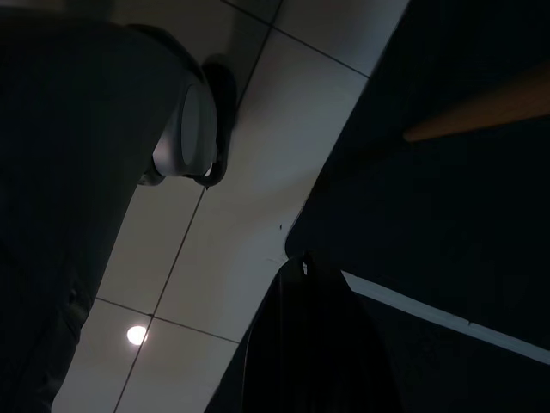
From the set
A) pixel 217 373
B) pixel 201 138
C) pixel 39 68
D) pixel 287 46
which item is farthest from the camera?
pixel 217 373

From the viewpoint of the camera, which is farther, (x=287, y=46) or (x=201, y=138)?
(x=287, y=46)

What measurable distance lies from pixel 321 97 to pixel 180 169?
14.94 inches

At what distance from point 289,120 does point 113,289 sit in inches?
18.16

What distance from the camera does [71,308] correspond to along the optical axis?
0.355ft

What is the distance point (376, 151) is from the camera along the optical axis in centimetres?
60.5

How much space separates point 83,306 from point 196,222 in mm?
518

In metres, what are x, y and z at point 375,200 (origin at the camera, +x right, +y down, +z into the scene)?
(0.189, 0.003, 0.635)

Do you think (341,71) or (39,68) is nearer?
(39,68)

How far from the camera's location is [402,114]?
1.925 feet

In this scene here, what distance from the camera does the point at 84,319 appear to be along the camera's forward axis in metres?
0.121

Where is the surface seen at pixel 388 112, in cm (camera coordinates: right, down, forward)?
(19.5, -14.7, 58.4)

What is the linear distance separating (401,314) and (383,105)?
0.436 m

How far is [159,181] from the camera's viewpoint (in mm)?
255

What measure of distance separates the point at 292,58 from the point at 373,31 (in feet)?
0.436

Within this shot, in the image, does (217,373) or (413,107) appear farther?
(217,373)

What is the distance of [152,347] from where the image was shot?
717 millimetres

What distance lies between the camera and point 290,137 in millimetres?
589

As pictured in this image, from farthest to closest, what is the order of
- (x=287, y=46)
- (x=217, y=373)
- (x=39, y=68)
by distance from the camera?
(x=217, y=373)
(x=287, y=46)
(x=39, y=68)

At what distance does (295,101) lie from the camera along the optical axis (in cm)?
57.0

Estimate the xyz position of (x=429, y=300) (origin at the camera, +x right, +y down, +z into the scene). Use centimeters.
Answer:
(32.8, 21.3, 72.0)

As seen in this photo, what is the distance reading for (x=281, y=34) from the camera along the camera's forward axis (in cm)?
53.5

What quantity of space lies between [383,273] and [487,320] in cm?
28.9
